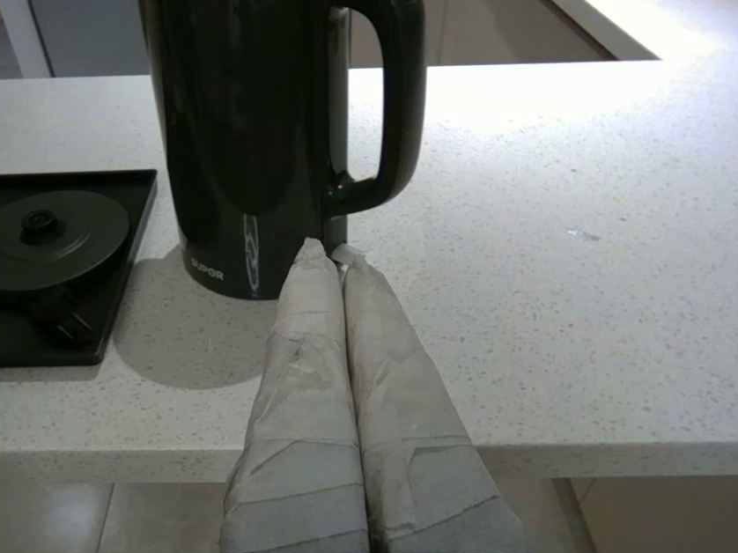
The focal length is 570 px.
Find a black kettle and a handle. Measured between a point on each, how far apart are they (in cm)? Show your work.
Black kettle: pixel (247, 55), depth ≈ 31.2 cm
Handle: pixel (404, 115), depth ≈ 31.3 cm
Difference in the image plane ≈ 9.3 cm
Depth difference = 31.3 − 31.2 = 0.1 cm
Total distance = √(difference in the image plane² + depth difference²) = √(9.3² + 0.1²) = 9.3 cm
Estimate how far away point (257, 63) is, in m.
0.314
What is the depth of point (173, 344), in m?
0.399
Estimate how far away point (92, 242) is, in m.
0.452
